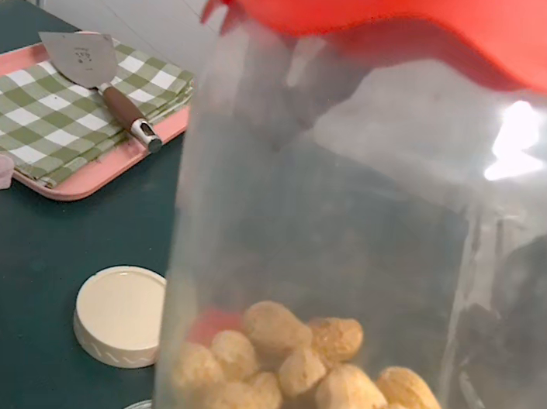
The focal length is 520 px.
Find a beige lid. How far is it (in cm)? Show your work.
Position in the image: (119, 300)
Edges: (111, 364), (124, 265)
Span in pixels = √((124 - 111)² + (364 - 265)²) = 100 px
Physical span ≈ 7.8 cm
Depth = focal length × physical span / span in pixels = 520 × 7.8 / 100 = 40.6 cm
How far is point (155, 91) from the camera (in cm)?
66.0
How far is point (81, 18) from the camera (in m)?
0.80
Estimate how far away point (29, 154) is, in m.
0.50
